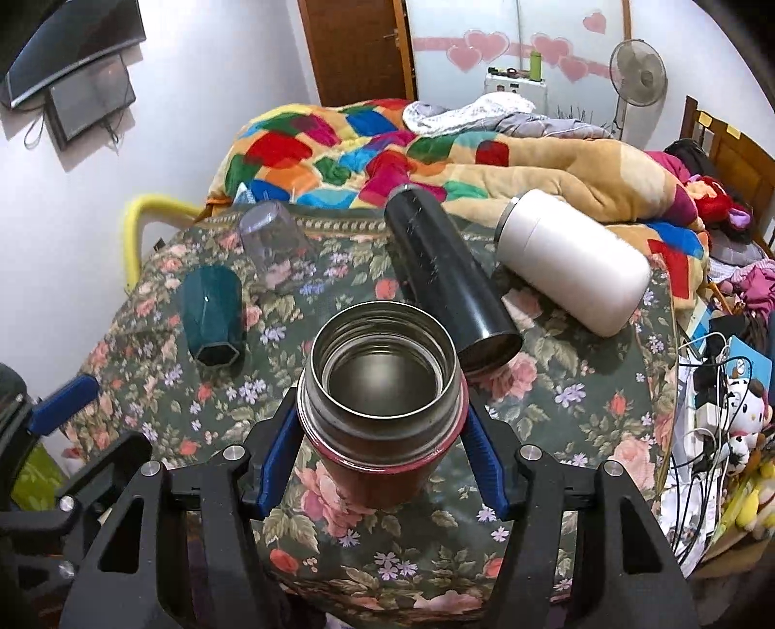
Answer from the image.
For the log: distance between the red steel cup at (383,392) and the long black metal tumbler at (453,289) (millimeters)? about 111 mm
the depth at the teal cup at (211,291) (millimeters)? about 249 mm
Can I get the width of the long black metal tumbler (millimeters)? about 55 mm
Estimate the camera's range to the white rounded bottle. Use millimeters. about 179 mm
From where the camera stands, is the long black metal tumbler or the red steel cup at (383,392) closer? the red steel cup
